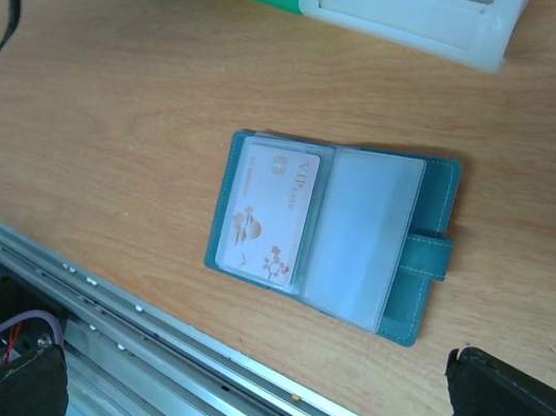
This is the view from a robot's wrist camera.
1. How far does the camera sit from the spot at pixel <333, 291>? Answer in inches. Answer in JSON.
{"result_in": 9}
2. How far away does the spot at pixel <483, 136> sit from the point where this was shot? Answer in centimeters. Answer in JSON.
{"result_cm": 23}
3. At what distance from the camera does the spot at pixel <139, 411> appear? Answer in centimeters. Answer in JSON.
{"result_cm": 33}
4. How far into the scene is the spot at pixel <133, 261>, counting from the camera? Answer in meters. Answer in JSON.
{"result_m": 0.36}
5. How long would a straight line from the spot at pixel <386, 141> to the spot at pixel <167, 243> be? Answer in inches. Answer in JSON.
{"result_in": 8}
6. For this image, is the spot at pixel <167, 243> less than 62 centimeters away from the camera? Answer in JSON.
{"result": true}
